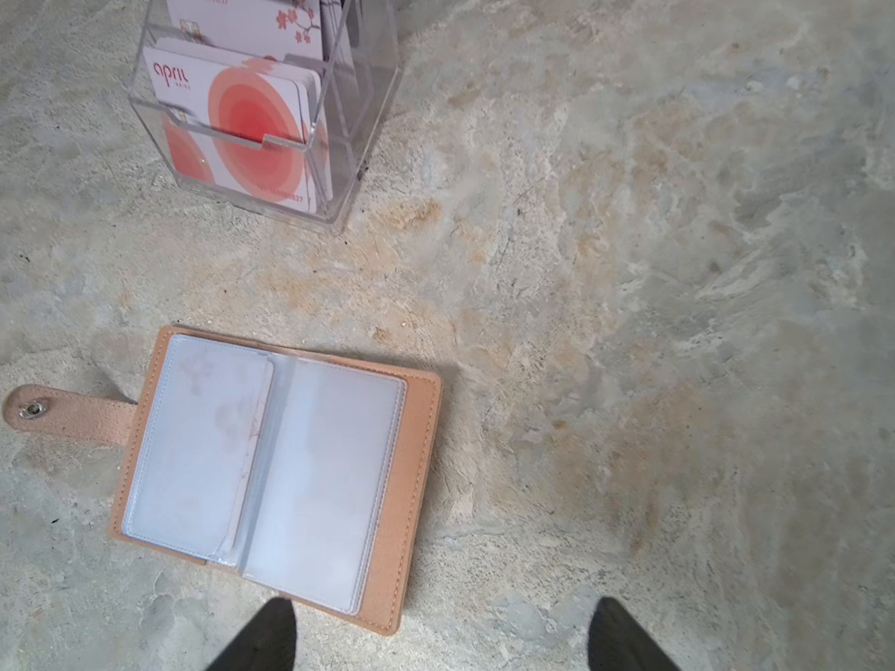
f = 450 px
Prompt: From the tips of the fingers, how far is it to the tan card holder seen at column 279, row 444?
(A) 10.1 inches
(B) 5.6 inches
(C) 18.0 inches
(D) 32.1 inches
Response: B

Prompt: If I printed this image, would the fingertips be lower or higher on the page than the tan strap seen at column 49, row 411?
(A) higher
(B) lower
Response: B

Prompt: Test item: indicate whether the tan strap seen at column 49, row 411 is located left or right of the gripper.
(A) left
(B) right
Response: A

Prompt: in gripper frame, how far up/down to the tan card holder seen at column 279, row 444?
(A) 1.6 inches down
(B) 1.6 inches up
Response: A

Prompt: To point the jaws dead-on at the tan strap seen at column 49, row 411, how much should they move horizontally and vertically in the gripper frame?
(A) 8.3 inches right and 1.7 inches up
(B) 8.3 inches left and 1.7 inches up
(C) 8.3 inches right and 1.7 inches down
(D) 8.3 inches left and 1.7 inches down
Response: D

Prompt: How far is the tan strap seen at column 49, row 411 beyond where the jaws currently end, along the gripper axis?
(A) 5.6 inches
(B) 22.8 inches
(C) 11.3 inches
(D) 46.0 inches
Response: A

